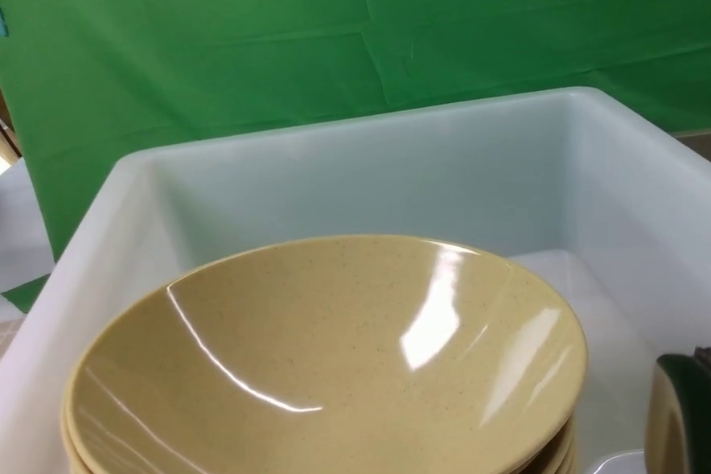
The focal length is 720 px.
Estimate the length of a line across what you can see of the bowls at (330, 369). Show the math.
Actual span: about 21.7 cm
Opposite edges: (72, 369), (586, 369)
Apparent span = 586 - 72 = 514 px
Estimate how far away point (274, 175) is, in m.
0.607
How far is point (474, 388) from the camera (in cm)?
37.3
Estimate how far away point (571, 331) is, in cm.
33.2
